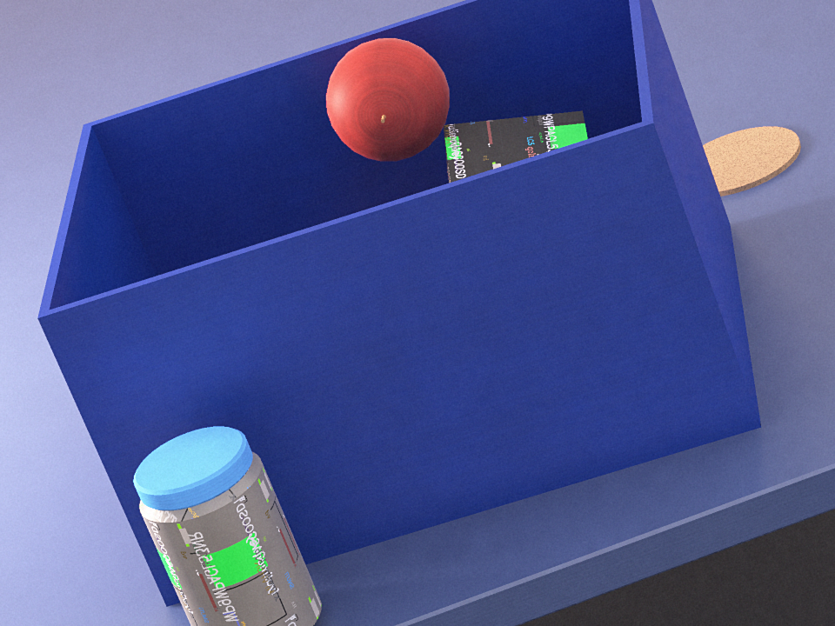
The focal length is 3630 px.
depth from camera for the jar located at (223, 533)
[A] 7.2 feet
[B] 3.5 feet
-> [A]
depth from camera for the coaster located at (751, 156)
[A] 8.6 feet
[B] 4.1 feet
[C] 2.0 feet
-> [A]
depth from camera for pixel (337, 571)
[A] 12.5 feet
[B] 4.5 feet
[C] 7.5 feet
[D] 2.7 feet
-> [C]
